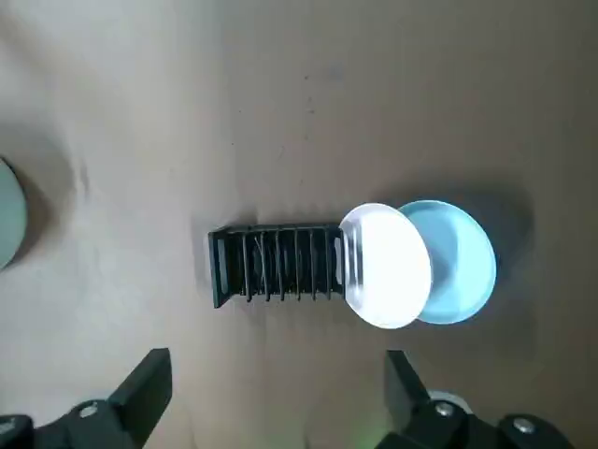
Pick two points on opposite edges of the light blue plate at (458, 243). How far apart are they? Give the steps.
Real span ≈ 17.4 cm
Edge pixels: (441, 201), (463, 320)
Span in pixels = √((463 - 441)² + (320 - 201)²) = 121 px
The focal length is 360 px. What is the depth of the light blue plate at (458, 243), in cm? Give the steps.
Depth = focal length × real span / span in pixels = 360 × 17.4 / 121 = 51.8 cm
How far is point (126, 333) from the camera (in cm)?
65.9
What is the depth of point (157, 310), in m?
0.651
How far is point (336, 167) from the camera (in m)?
0.607
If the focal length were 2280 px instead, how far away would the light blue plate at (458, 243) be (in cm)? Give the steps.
Depth = focal length × real span / span in pixels = 2280 × 17.4 / 121 = 327.9 cm
